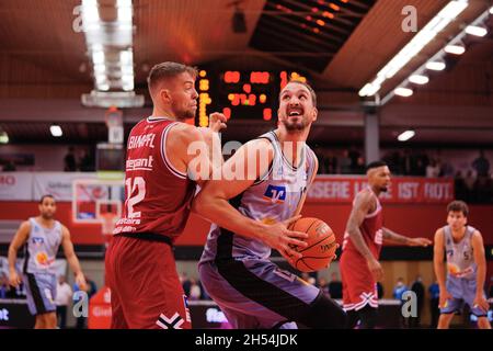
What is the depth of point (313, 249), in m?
4.33
